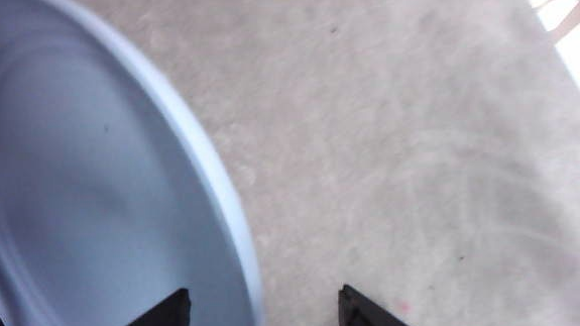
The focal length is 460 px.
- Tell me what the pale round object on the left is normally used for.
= It looks like a plate, which is normally used for holding or serving food.
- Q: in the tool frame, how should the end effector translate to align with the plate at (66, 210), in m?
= left 0.087, up 0.001
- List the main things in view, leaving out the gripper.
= pale round plate, grey mottled surface
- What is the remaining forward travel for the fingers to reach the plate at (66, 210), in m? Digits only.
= 0.081
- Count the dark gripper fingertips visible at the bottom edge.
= There are two dark gripper fingertips at the bottom edge.
